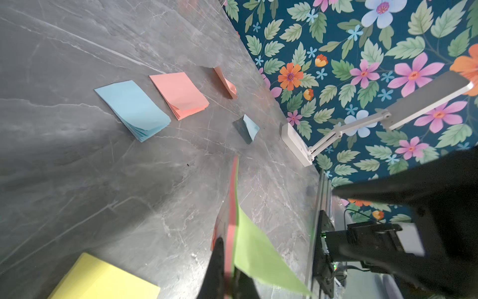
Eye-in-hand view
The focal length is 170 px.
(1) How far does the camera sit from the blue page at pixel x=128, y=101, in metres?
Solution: ~0.211m.
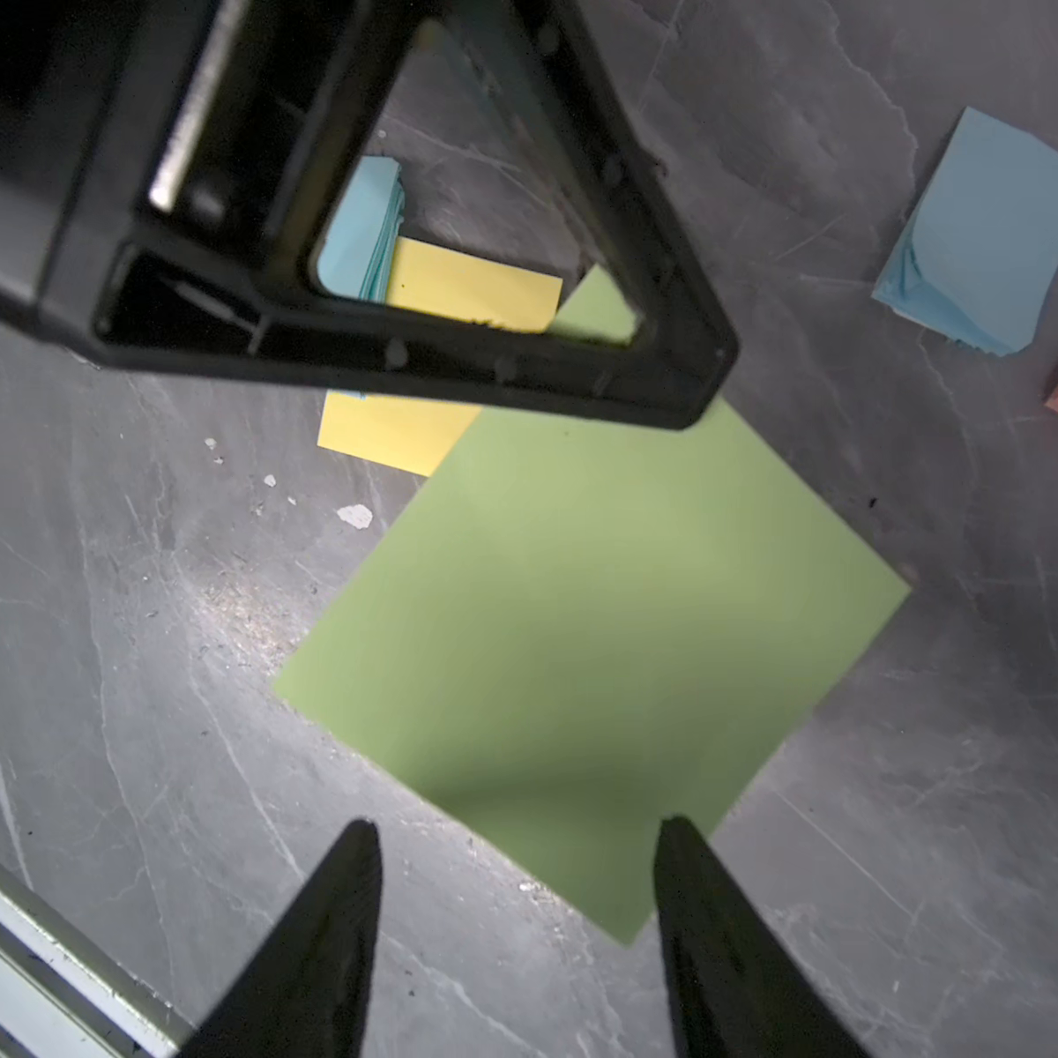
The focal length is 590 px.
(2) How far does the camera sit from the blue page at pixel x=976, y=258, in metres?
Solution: ~0.203m.
